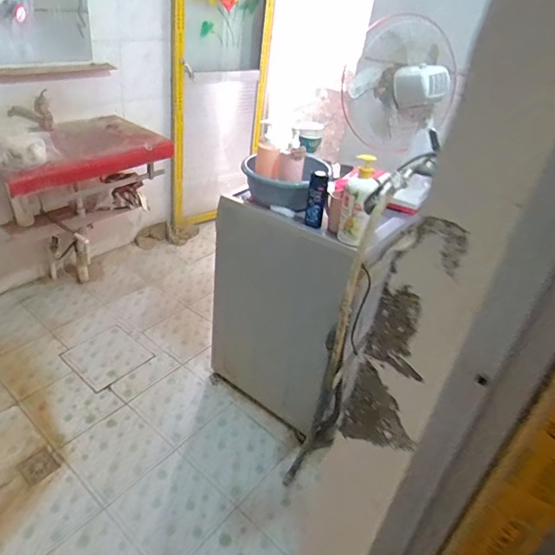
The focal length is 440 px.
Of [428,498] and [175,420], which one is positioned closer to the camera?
[428,498]

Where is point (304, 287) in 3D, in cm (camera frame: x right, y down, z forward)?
(7.4, 2.8, 132.4)

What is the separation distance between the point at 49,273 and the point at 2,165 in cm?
86.6

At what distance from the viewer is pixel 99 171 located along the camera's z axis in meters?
1.81

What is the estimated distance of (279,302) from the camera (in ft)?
4.64

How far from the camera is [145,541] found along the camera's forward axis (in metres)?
1.29

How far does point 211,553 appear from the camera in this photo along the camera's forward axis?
130.5cm

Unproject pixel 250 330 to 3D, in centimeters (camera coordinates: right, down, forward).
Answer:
(-10.8, 19.6, 163.1)

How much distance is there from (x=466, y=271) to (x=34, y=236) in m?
2.13

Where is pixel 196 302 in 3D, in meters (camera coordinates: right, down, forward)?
(-0.459, 0.136, 2.409)

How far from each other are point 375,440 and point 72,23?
236.7 cm

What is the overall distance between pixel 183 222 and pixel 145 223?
293mm

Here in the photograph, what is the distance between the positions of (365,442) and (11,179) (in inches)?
61.95

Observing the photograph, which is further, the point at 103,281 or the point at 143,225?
the point at 143,225

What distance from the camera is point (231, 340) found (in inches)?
69.03

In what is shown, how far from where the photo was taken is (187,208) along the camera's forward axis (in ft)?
9.43

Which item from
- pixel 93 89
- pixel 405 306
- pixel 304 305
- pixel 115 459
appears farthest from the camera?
pixel 93 89

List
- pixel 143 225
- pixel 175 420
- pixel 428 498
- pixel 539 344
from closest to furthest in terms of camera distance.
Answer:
pixel 539 344 < pixel 428 498 < pixel 175 420 < pixel 143 225

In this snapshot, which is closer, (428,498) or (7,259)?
(428,498)

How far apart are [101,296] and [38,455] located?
1019 mm

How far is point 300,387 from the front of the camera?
156.8 centimetres

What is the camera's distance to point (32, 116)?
6.181 feet

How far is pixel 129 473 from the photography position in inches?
58.31
